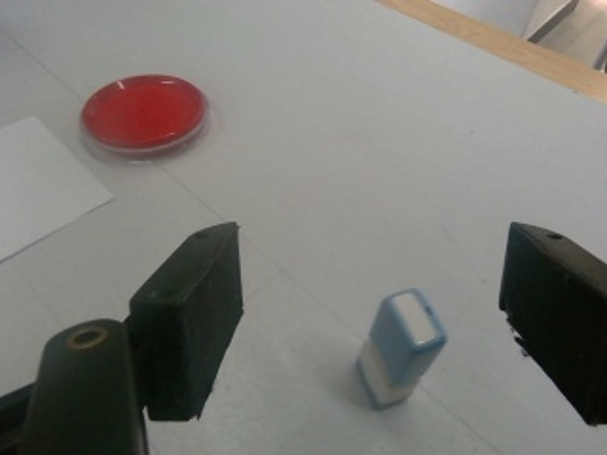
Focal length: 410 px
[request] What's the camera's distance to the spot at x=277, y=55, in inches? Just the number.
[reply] 13.8
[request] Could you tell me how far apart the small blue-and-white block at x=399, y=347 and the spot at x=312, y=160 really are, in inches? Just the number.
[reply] 6.4
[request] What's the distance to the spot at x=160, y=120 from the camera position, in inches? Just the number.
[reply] 10.8
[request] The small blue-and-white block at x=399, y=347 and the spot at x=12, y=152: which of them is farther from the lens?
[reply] spot at x=12, y=152
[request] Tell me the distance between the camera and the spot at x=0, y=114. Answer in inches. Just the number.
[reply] 11.5
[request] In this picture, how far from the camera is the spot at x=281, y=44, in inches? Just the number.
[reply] 14.3
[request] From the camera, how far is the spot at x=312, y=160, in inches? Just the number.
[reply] 10.7
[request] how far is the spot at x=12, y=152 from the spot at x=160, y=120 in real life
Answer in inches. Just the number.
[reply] 3.6
